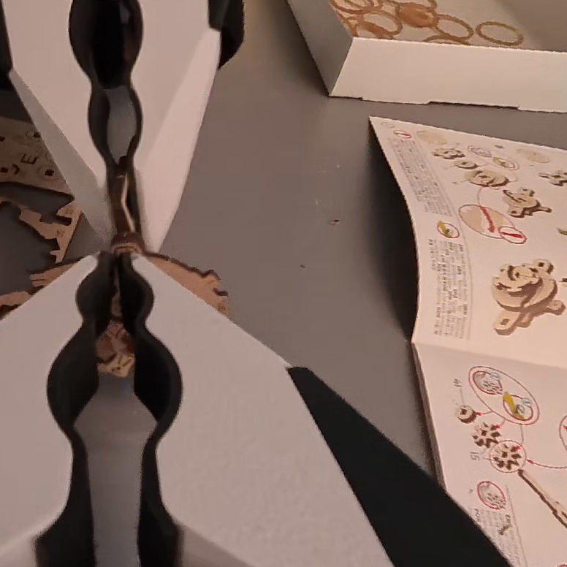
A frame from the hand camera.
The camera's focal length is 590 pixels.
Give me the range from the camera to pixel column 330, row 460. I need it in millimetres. 83 millimetres
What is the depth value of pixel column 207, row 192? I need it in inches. 10.4 inches
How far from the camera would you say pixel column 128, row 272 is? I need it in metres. 0.119 metres
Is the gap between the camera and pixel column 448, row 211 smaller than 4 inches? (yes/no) no
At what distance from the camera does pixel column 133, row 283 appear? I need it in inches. 4.6 inches
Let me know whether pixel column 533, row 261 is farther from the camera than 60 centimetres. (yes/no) no
